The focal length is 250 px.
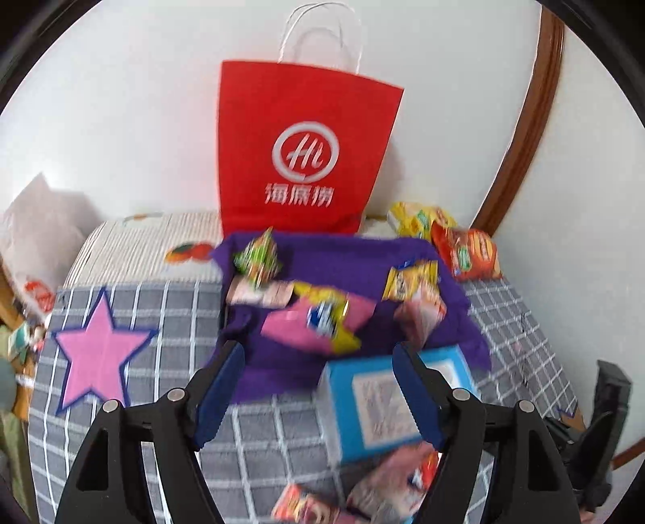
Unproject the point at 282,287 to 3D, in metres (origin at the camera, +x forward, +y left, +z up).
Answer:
(0.307, 0.044, -0.011)

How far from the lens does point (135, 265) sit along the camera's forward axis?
0.983 feet

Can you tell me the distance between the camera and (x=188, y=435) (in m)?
0.06

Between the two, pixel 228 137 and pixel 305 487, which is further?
pixel 228 137

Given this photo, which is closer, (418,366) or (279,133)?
(418,366)

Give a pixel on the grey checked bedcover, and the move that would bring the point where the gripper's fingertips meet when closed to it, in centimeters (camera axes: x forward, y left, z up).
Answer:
(161, 306), offset (13.2, 19.4, 0.0)

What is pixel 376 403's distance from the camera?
0.18m

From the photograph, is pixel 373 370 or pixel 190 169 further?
pixel 190 169

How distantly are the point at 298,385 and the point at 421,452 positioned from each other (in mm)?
133

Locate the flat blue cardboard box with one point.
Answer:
(387,403)

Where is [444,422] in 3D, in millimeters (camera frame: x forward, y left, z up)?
(62, -40, -46)

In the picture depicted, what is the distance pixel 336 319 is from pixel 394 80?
416mm

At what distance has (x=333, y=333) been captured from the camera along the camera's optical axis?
23.9 centimetres

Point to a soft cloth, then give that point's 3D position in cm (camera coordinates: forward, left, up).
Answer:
[322, 250], at (36.5, -0.8, 4.2)

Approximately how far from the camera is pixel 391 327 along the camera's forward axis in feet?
1.00

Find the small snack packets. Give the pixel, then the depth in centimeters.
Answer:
(319, 319), 23.4 centimeters

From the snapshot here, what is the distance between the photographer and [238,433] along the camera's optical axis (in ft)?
0.63

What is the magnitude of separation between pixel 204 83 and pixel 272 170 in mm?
197

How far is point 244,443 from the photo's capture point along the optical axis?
0.19m

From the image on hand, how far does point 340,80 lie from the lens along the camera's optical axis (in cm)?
21.8

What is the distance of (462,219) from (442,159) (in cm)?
23.6
